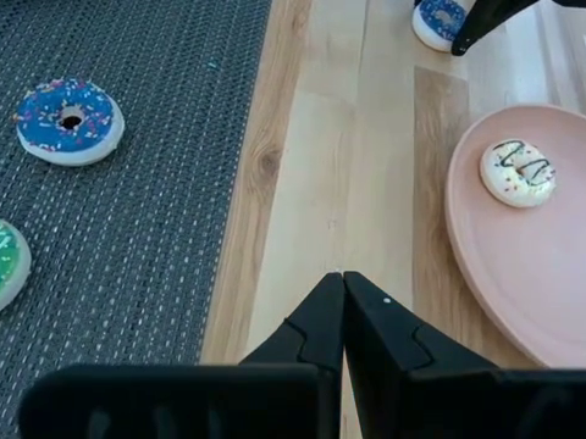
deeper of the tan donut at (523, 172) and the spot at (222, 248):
the tan donut at (523, 172)
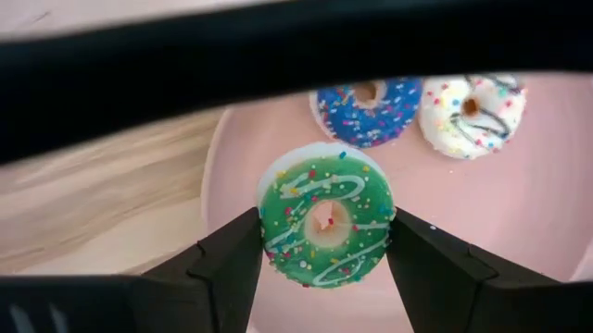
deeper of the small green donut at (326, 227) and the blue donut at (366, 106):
the blue donut
